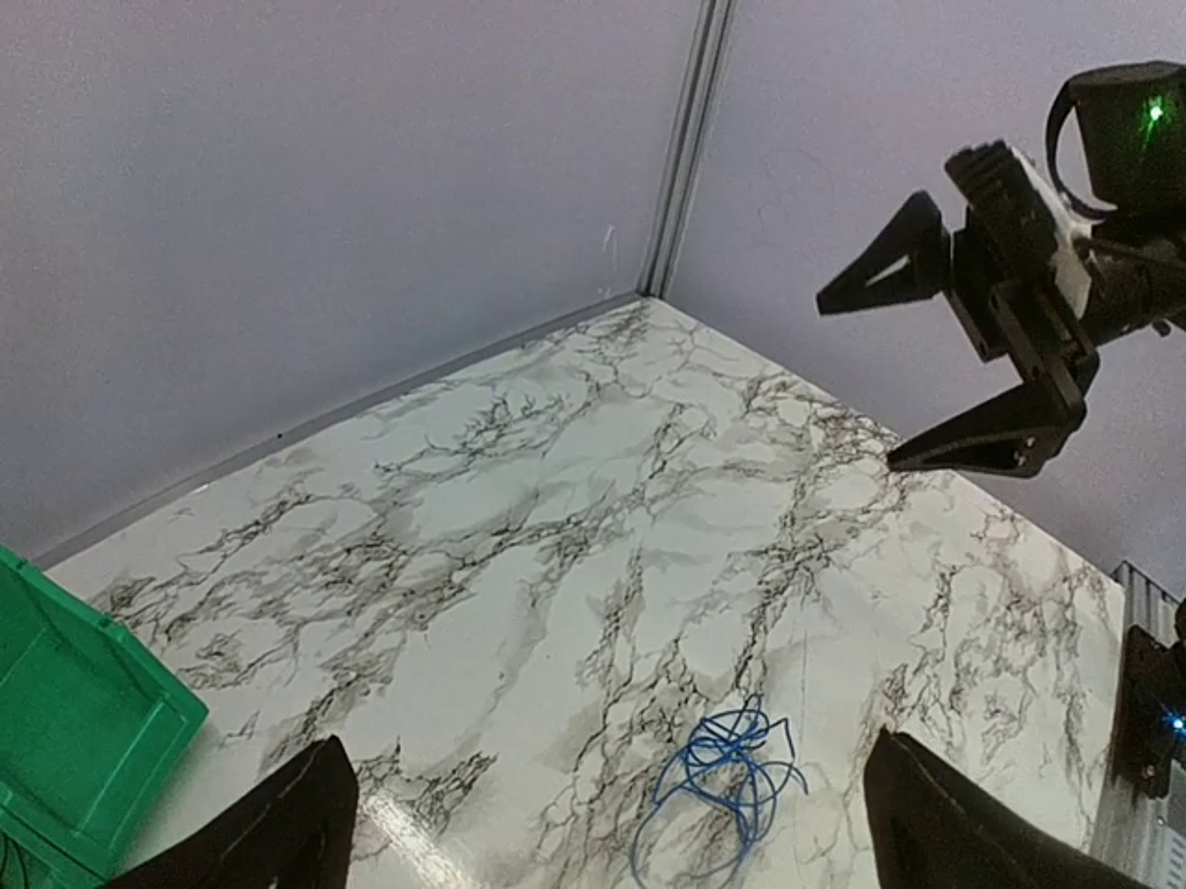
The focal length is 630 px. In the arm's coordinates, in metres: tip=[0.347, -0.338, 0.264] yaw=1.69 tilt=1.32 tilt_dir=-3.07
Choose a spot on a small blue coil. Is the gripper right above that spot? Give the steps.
Small blue coil: at (727, 739)
Spot straight below the gripper: below the picture
Gap right in the picture ≈ 0.118 m
Gap up in the picture ≈ 0.128 m
Picture right, in the arm's axes = (cos(yaw), sin(yaw)) = (cos(1.69), sin(1.69)) = (-0.119, 0.993)
Picture up, in the arm's axes = (-sin(yaw), cos(yaw)) = (-0.993, -0.119)
Move = gap right * picture right + gap up * picture up = 0.118 * (-0.119, 0.993) + 0.128 * (-0.993, -0.119) = (-0.141, 0.102) m
New position = tip + move = (0.347, -0.338) + (-0.141, 0.102) = (0.206, -0.236) m
Length of the move = sqrt((-0.141)^2 + 0.102^2) = 0.174 m
Lined up (within 0.02 m)? 0.174 >= 0.02, so no
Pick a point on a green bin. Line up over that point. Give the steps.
Green bin: at (100, 723)
Spot straight below the gripper: below the picture
Gap right in the picture ≈ -0.274 m
Gap up in the picture ≈ 0.071 m
Picture right, in the arm's axes = (cos(yaw), sin(yaw)) = (cos(1.69), sin(1.69)) = (-0.119, 0.993)
Picture up, in the arm's axes = (-sin(yaw), cos(yaw)) = (-0.993, -0.119)
Move = gap right * picture right + gap up * picture up = -0.274 * (-0.119, 0.993) + 0.071 * (-0.993, -0.119) = (-0.038, -0.281) m
New position = tip + move = (0.347, -0.338) + (-0.038, -0.281) = (0.309, -0.619) m
Length of the move = sqrt((-0.038)^2 + (-0.281)^2) = 0.284 m
Lined up before moving (within 0.02 m)? 0.284 >= 0.02, so no
